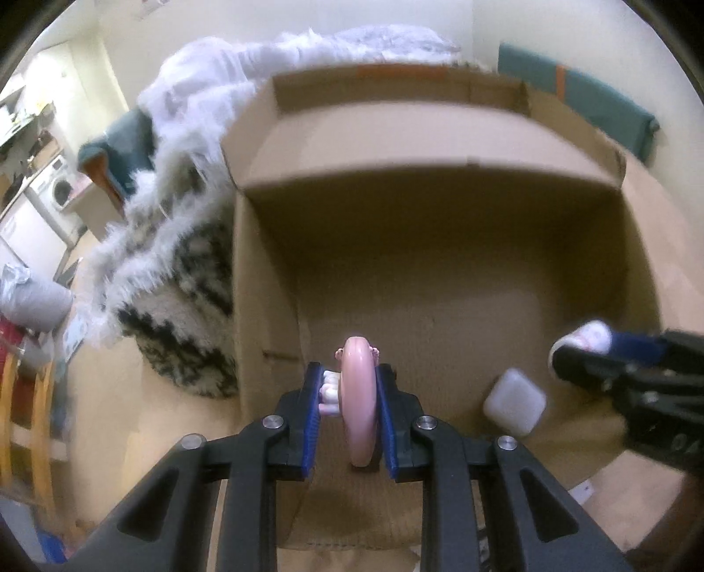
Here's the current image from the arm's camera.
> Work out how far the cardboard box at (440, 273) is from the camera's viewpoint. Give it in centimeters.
21.8 cm
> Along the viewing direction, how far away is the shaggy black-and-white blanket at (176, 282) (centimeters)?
18.6 cm
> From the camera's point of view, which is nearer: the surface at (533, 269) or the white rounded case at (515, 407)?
the white rounded case at (515, 407)
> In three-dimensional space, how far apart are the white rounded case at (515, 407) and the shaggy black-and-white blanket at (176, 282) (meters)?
0.284 m
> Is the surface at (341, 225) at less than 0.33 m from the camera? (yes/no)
yes
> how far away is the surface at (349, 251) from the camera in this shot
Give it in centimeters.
21.7 cm
